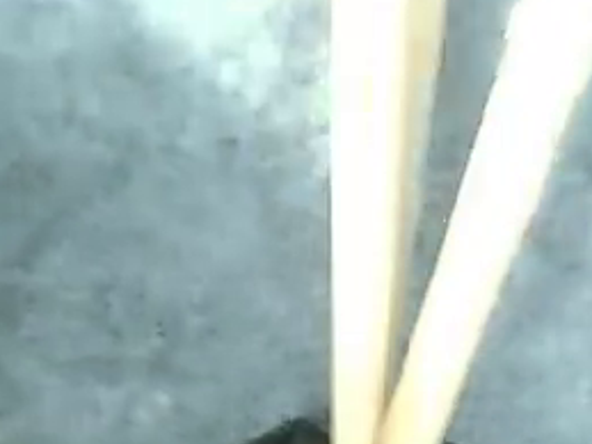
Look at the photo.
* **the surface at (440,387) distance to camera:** 4.4 inches
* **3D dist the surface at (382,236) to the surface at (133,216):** 1.2 inches
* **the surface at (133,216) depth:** 4.8 inches
